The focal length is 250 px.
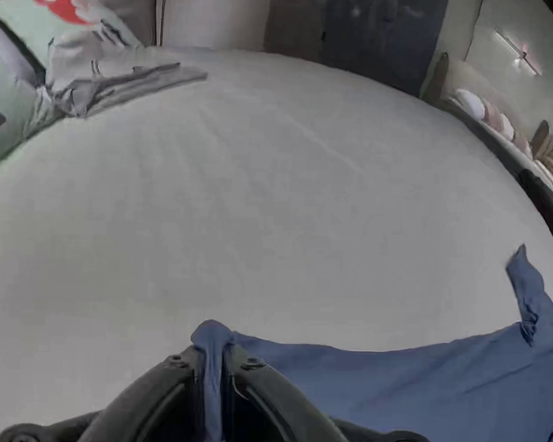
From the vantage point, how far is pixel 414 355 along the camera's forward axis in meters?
0.170

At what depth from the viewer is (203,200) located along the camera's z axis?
23.8 centimetres

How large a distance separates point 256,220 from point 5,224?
26.9 cm

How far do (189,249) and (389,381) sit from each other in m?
0.187

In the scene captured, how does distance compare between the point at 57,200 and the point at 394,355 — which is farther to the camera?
the point at 57,200

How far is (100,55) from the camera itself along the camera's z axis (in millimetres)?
418

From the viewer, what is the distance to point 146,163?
0.854ft

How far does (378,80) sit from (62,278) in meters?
2.999

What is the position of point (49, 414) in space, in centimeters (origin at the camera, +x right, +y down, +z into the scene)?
(-13.5, 12.3, 8.0)

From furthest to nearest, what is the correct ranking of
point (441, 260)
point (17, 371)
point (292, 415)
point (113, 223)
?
point (441, 260)
point (113, 223)
point (17, 371)
point (292, 415)

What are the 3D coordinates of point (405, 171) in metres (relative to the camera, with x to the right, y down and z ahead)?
(0.218, -0.084, 0.392)

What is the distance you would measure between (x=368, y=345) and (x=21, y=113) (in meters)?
0.526

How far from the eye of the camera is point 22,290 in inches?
4.92

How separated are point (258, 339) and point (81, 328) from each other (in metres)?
0.125

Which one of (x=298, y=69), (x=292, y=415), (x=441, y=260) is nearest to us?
(x=292, y=415)

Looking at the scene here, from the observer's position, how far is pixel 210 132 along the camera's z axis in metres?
0.332

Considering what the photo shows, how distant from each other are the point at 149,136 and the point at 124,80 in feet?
0.838

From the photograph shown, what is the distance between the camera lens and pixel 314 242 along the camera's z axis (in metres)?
0.233

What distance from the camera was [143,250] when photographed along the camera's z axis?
184mm

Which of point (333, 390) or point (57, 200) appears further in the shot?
point (57, 200)

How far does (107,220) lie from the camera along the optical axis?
194mm

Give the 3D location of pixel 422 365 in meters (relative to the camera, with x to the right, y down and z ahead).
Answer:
(0.124, 0.110, 0.164)

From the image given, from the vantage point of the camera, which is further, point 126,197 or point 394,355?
point 126,197
